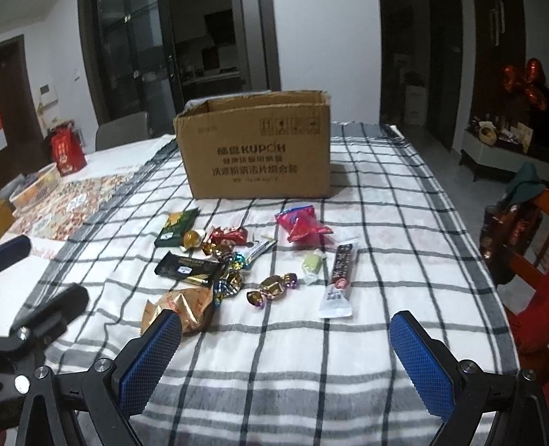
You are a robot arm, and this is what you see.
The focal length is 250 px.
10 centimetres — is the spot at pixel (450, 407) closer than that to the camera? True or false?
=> true
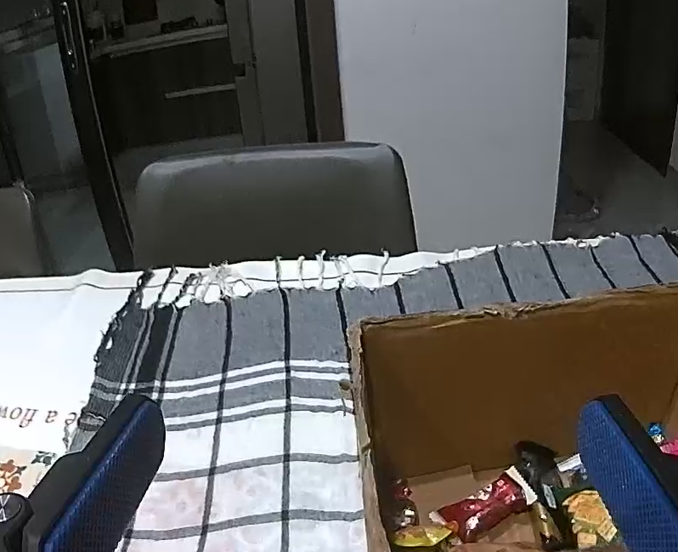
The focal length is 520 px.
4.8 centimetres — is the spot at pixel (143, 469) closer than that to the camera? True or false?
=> false
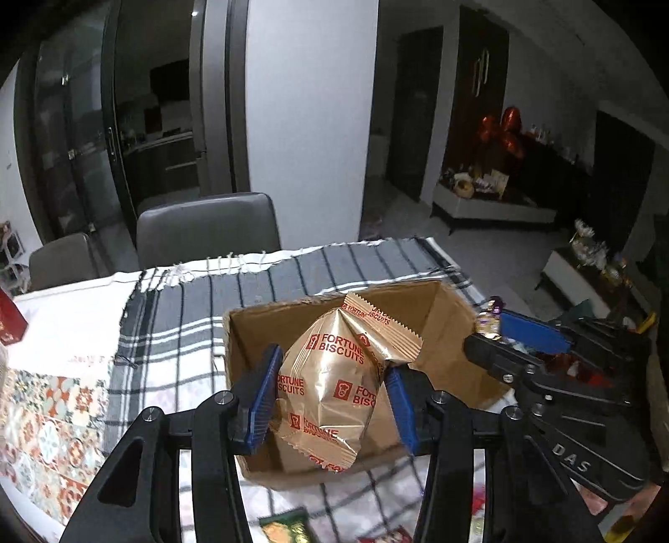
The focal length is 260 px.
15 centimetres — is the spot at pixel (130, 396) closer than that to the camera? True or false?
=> false
